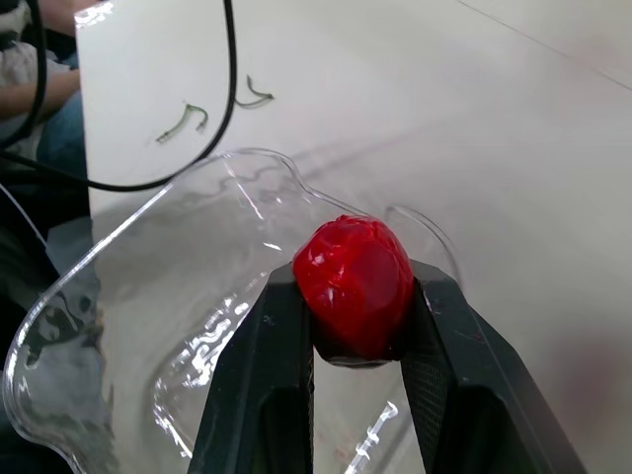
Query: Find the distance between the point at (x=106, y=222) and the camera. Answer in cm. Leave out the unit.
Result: 30.1
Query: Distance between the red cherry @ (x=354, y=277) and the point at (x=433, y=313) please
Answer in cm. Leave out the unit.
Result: 1.5
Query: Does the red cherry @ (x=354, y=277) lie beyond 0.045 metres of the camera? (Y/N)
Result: Y.
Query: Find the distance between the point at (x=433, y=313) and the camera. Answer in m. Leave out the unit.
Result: 0.069
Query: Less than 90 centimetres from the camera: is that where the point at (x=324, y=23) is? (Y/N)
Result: Y.
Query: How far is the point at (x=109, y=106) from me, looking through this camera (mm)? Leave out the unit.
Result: 407
